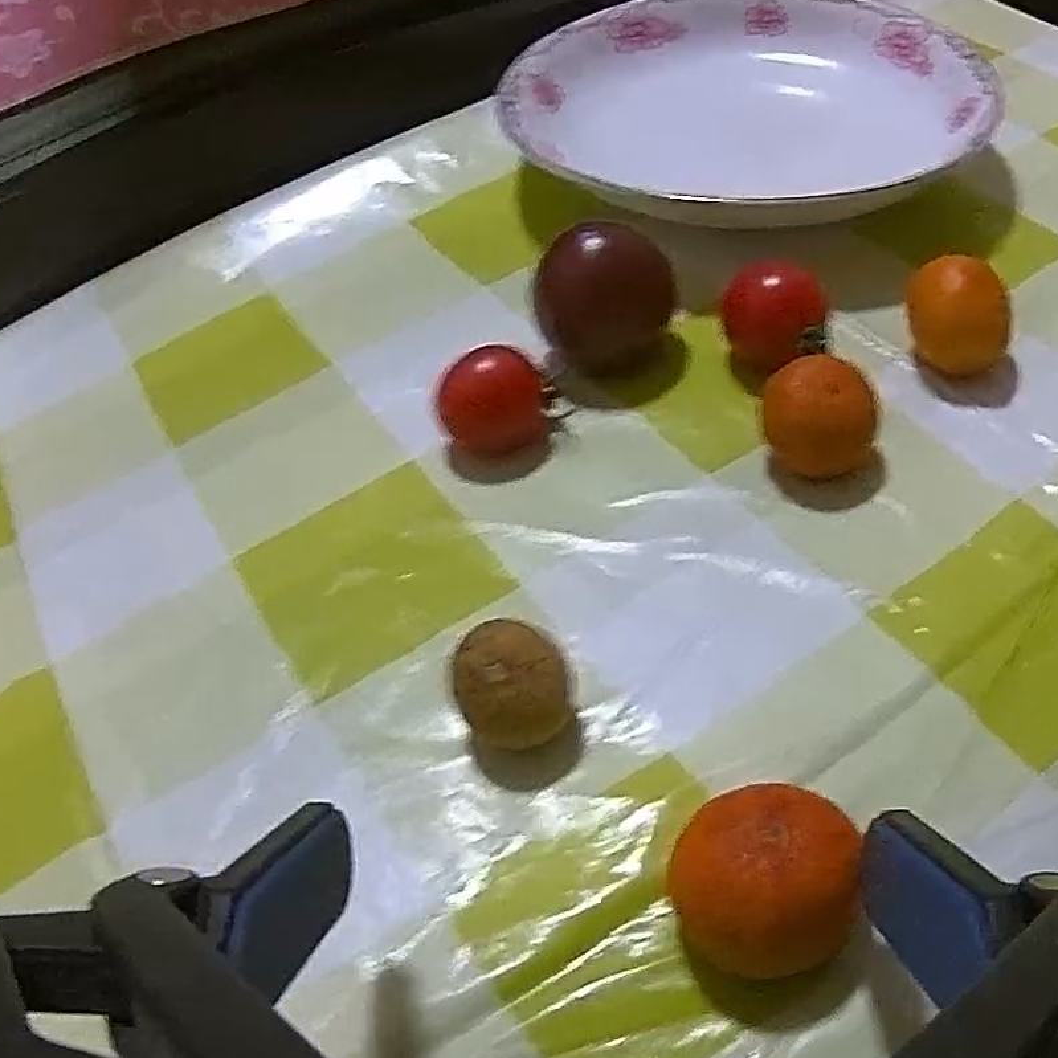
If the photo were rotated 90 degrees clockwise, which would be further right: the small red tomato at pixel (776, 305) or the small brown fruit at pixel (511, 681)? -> the small red tomato
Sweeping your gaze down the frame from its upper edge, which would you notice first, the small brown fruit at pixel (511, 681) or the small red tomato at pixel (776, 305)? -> the small red tomato
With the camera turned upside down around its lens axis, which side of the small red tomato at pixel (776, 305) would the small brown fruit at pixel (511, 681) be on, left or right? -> right
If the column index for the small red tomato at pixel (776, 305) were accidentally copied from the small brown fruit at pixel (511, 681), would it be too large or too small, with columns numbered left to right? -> too small
